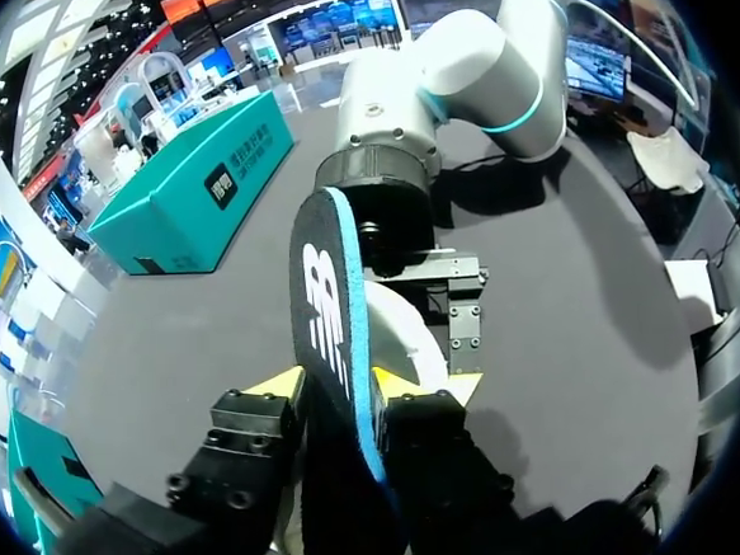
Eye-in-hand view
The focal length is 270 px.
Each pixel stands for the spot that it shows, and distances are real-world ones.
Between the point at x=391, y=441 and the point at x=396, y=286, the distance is 113 millimeters.
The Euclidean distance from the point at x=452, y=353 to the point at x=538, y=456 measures 118 millimeters.
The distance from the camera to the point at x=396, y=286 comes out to 174 millimeters.
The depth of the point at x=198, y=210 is 293 millimeters.
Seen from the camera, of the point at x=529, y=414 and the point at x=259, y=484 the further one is the point at x=529, y=414.
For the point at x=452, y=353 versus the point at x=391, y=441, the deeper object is the point at x=452, y=353.
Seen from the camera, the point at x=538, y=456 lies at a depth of 136 millimeters.
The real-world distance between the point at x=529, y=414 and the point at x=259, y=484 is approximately 192 millimeters.
